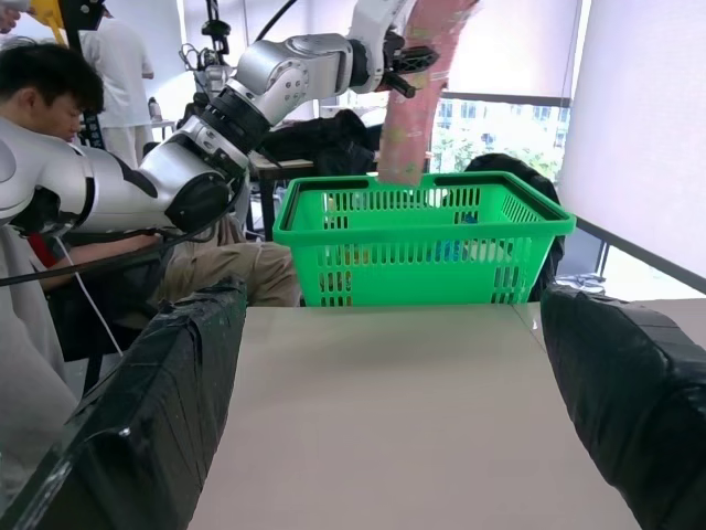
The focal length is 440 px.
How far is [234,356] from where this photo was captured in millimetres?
91

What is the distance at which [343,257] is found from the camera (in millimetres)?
549

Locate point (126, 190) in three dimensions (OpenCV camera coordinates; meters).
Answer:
(-0.173, -0.058, 0.339)

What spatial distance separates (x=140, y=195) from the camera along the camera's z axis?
1.144 feet

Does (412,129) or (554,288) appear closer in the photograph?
(554,288)

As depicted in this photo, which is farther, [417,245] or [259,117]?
[417,245]

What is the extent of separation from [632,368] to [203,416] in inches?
2.77

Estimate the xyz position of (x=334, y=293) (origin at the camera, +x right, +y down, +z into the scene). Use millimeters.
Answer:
(-17, 38, 594)

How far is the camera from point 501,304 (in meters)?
0.610

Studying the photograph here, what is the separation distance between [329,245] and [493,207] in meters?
0.411

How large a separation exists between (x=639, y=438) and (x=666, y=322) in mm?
20

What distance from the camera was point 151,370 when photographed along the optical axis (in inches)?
2.43

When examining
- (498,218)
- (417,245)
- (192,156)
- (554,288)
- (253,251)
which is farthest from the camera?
(253,251)

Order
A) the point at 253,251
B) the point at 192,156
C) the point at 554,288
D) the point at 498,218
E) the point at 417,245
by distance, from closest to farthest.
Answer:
the point at 554,288
the point at 192,156
the point at 417,245
the point at 498,218
the point at 253,251

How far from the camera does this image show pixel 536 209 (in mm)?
638

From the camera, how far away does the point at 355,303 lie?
1.991 feet

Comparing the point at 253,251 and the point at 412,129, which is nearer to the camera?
the point at 412,129

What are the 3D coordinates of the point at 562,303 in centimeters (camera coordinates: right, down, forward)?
(4.5, 0.8, 9.0)

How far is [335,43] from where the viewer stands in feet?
1.310

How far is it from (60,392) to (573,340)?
91.5 centimetres

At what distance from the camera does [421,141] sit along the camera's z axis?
665mm

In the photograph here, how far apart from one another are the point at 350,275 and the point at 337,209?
259mm
